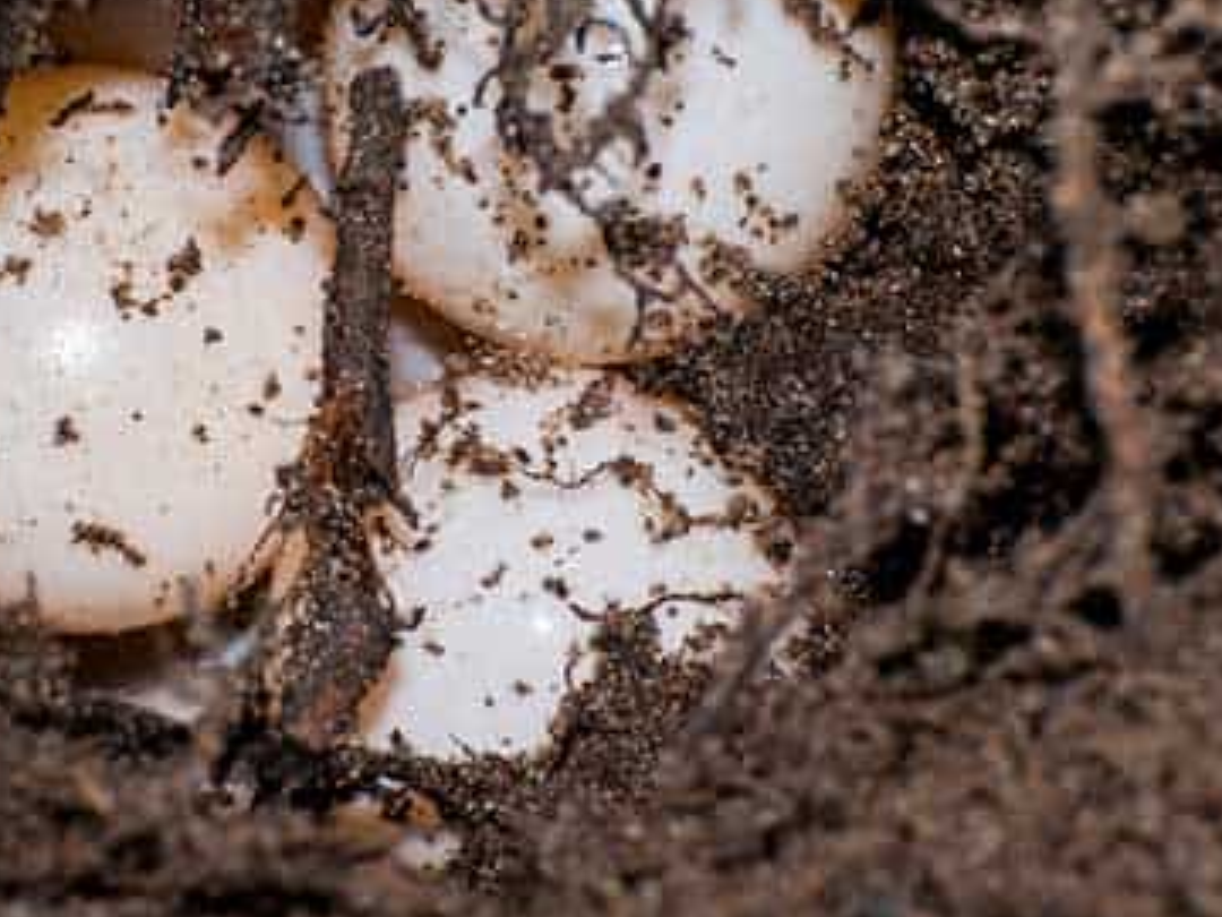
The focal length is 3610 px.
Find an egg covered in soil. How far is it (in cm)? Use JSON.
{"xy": [100, 358], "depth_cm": 20.6}
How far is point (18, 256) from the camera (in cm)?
20.6
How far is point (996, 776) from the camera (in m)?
0.171
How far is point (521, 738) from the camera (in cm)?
21.9
